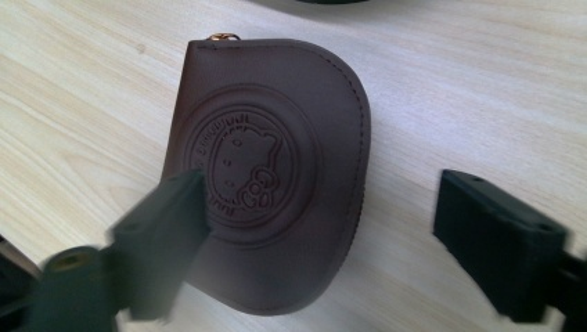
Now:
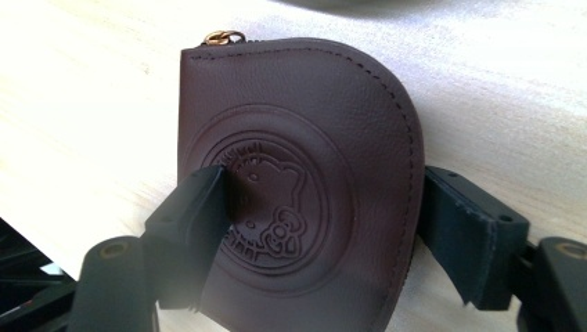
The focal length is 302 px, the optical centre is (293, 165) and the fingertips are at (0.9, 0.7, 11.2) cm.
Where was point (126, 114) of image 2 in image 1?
[115, 86]
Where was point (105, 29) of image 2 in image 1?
[109, 14]
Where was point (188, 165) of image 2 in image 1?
[181, 132]
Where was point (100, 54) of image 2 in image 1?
[100, 34]
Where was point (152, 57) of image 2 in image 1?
[150, 40]
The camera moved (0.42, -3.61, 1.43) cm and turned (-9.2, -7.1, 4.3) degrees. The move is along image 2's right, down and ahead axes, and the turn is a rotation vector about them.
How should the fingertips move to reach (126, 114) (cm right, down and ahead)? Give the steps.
Same point in image 1: (115, 86)
Lens distortion: small
With the camera's turn undone = (115, 86) rotated by (9.2, 7.1, -4.3) degrees = (148, 51)
Shift in y = 51 - 114 = -63 px
Pixels from centre = 51 - 165 = -114 px
Depth = (focal length × move down - pixels from centre × move ahead) / shift = (302 × (-3.61) - (-114) × 1.43) / (-63) = (-1090.22 - (-163.02)) / (-63) = -927.2 / (-63) = 14.7 cm
Right of the camera = (x - centre x) × depth / focal length = (126 - 293) × 14.7 / 302 = -8.1 cm
Down from the camera = (y - centre y) × depth / focal length = (114 - 165) × 14.7 / 302 = -2.5 cm
Offset = (right, down, depth) - fingertips = (-8.1, -2.5, 14.7) - (0.9, 0.7, 11.2) = (-9.0, -3.2, 3.5) cm
Would the fingertips close on that exact spot? no
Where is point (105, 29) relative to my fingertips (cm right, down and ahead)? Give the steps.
Same point in image 1: (109, 14)
Lens distortion: small
With the camera's turn undone = (109, 14) rotated by (9.2, 7.1, -4.3) degrees = (130, -25)
Shift in y = -25 - 29 = -54 px
Pixels from centre = -25 - 165 = -190 px
Depth = (focal length × move down - pixels from centre × move ahead) / shift = (302 × (-3.61) - (-190) × 1.43) / (-54) = (-1090.22 - (-271.7)) / (-54) = -818.52 / (-54) = 15.2 cm
Right of the camera = (x - centre x) × depth / focal length = (105 - 293) × 15.2 / 302 = -9.5 cm
Down from the camera = (y - centre y) × depth / focal length = (29 - 165) × 15.2 / 302 = -6.8 cm
Offset = (right, down, depth) - fingertips = (-9.5, -6.8, 15.2) - (0.9, 0.7, 11.2) = (-10.4, -7.5, 4.0) cm
Would the fingertips close on that exact spot? no
